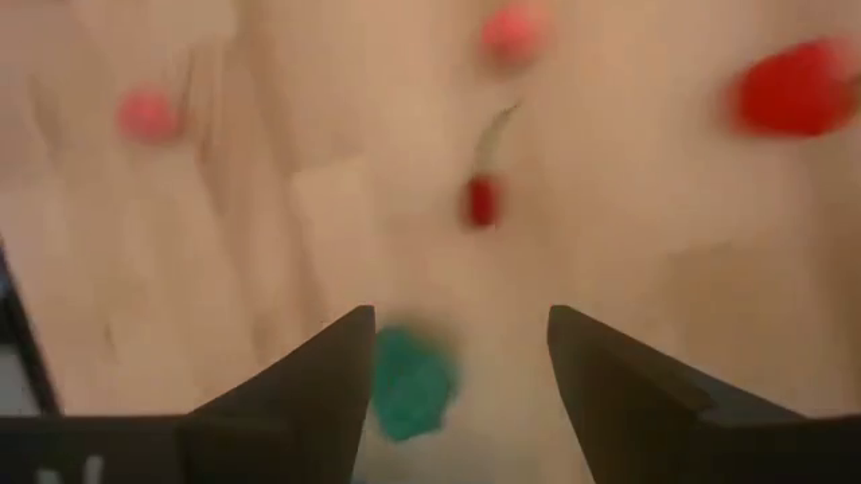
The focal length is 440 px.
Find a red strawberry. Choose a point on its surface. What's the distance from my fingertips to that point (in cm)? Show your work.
Where the fingertips would meet: at (470, 316), depth ≈ 10.9 cm
Red strawberry: at (797, 88), depth ≈ 17.6 cm
Ahead = object depth - fingertip depth = 17.6 - 10.9 = 6.7 cm
Right of the fingertips ≈ 14.0 cm
Down from the fingertips ≈ -8.2 cm
Distance = sqrt(ahead^2 + right^2 + down^2) = sqrt(6.7^2 + 14.0^2 + (-8.2)^2) = 17.6 cm
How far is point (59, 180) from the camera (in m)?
0.255
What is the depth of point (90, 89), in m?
0.242
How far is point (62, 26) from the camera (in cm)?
23.8
